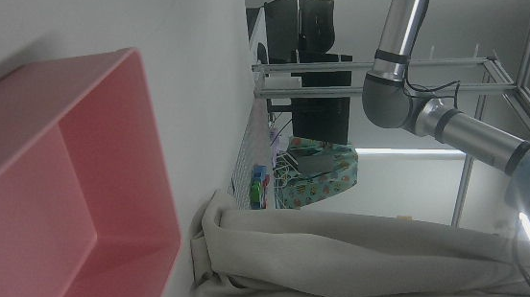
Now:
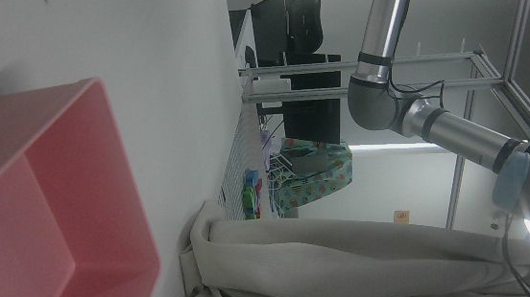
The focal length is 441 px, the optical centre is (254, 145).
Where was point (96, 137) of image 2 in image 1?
[128, 108]
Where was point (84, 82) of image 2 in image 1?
[122, 52]
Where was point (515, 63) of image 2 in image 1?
[529, 69]
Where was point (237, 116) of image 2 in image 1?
[249, 110]
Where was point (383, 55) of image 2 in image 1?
[400, 53]
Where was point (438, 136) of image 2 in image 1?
[451, 136]
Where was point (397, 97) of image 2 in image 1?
[411, 95]
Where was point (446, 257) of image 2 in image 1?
[455, 255]
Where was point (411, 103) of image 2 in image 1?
[425, 103]
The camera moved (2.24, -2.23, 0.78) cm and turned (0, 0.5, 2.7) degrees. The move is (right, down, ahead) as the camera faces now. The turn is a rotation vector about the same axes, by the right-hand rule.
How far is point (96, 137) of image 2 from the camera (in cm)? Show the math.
Match in image 1: (128, 108)
Lens distortion: small
With the camera's turn undone = (128, 108) rotated by (0, -0.5, -2.7) degrees = (122, 114)
Parallax in x = 122 - 96 = 26 px
Pixels from centre = 122 - 254 = -132 px
Depth = (focal length * move right - pixels from centre * move ahead) / parallax = (441 * 2.24 - (-132) * 0.78) / 26 = (987.84 - (-102.96)) / 26 = 1090.8 / 26 = 42.0 cm
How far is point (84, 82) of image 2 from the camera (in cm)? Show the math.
Match in image 1: (122, 52)
Lens distortion: small
With the camera's turn undone = (122, 52) rotated by (0, -0.5, -2.7) degrees = (114, 58)
Parallax in x = 114 - 84 = 30 px
Pixels from centre = 114 - 254 = -140 px
Depth = (focal length * move right - pixels from centre * move ahead) / parallax = (441 * 2.24 - (-140) * 0.78) / 30 = (987.84 - (-109.2)) / 30 = 1097.04 / 30 = 36.6 cm
